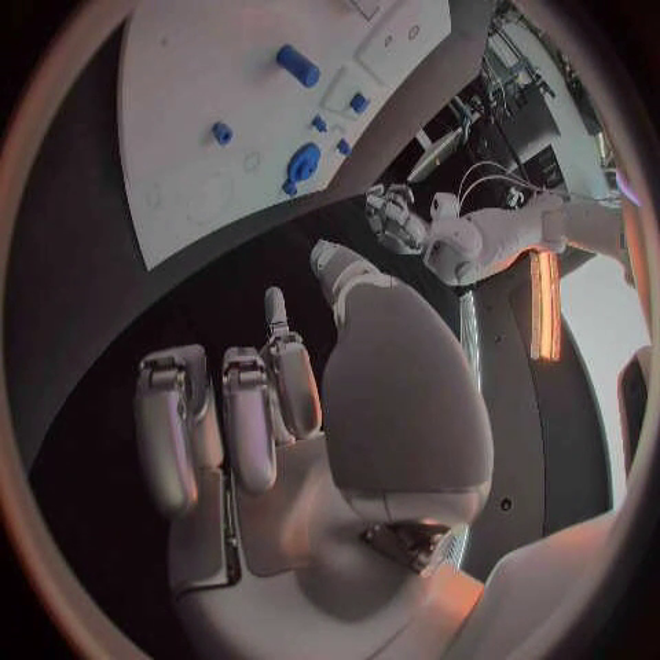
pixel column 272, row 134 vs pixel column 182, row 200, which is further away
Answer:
Pixel column 272, row 134
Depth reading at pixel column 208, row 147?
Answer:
Approximately 12.0 centimetres
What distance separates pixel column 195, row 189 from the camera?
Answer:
Approximately 14.5 centimetres
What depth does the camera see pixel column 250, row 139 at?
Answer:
Approximately 15.1 centimetres
